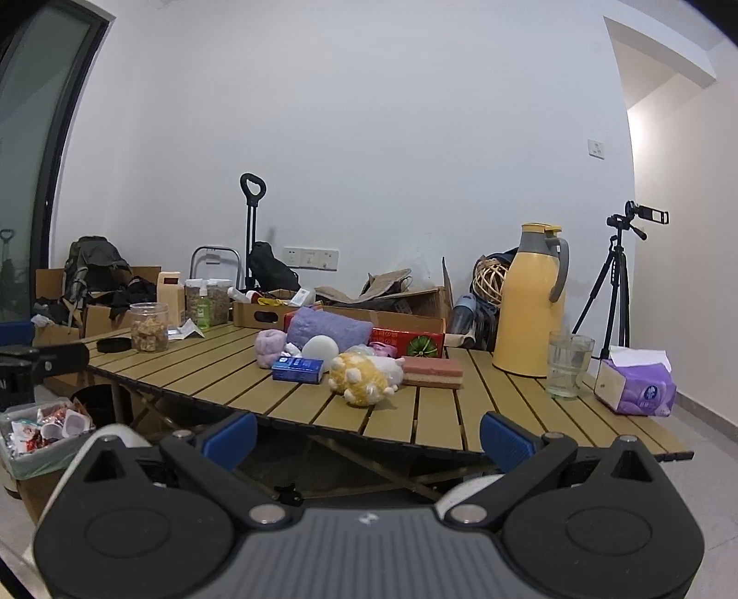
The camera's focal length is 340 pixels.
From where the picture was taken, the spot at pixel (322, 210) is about 143.4 cm away.
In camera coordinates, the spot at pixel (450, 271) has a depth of 139.1 cm.
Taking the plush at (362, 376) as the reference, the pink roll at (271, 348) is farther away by 12.6 cm.
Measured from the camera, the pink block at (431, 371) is 54.3 cm away.
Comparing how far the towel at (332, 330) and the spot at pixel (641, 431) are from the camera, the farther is the towel at (332, 330).
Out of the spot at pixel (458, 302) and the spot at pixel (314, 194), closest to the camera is the spot at pixel (458, 302).
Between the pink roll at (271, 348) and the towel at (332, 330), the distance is 11.1 cm.
